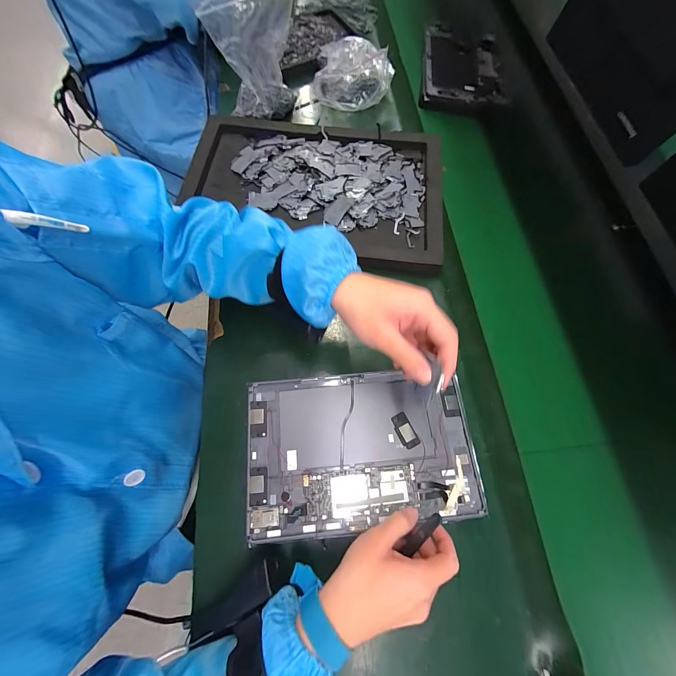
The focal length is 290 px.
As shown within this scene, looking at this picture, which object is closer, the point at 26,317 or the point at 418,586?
the point at 26,317

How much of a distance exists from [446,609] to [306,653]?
6.67 inches

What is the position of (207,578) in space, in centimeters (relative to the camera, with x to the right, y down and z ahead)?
(-13.9, 25.7, 30.4)

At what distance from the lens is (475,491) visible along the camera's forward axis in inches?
12.46

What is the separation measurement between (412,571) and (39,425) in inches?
12.73

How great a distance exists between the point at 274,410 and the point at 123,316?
0.607 feet

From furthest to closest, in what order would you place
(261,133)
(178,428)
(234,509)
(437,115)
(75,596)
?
(437,115) > (261,133) > (178,428) > (234,509) > (75,596)

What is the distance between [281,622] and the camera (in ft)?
0.748

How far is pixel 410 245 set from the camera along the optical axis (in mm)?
445

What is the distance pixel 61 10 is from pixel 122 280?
0.767 metres

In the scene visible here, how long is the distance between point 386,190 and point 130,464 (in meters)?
0.503

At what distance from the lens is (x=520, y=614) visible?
0.991ft

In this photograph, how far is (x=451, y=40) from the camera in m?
0.642

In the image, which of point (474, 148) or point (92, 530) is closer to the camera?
point (92, 530)

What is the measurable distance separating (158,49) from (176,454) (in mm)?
882

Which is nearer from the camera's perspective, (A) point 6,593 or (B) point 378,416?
(A) point 6,593

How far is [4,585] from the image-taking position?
19.9 cm

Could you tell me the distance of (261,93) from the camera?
20.07 inches

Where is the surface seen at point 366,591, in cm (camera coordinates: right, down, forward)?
(2.4, 21.0, 23.7)

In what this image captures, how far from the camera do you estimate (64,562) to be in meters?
0.236

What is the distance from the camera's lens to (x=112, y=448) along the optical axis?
0.915ft

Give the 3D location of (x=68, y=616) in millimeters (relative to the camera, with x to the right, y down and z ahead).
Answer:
(-208, 214, 219)

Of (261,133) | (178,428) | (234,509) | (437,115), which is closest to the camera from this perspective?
(234,509)
